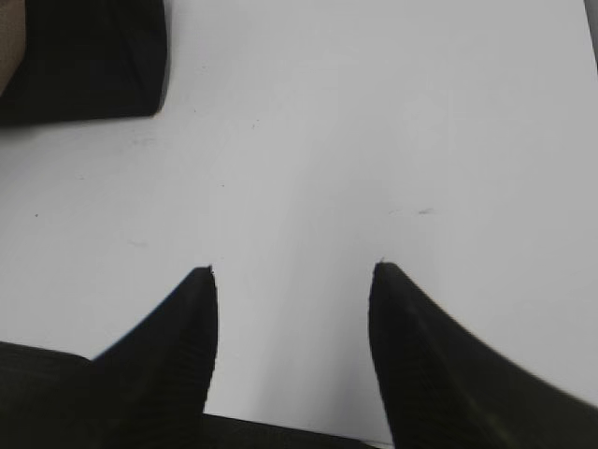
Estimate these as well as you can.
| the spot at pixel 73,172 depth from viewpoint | 15.8 inches |
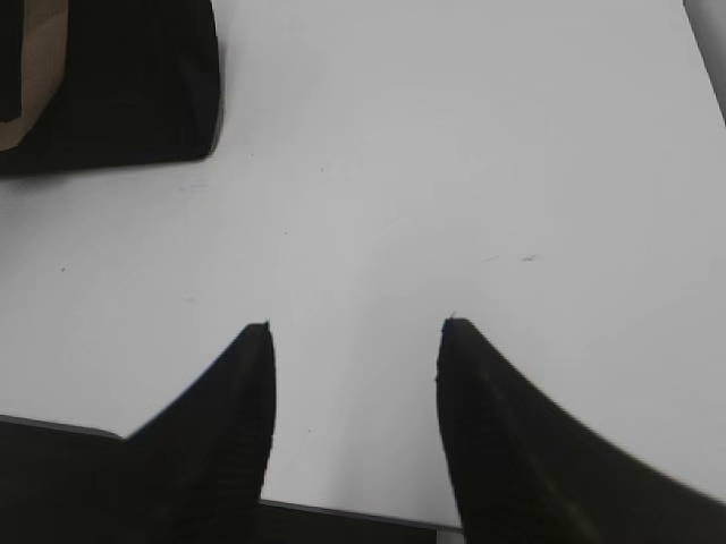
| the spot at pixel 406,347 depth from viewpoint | 14.4 inches |
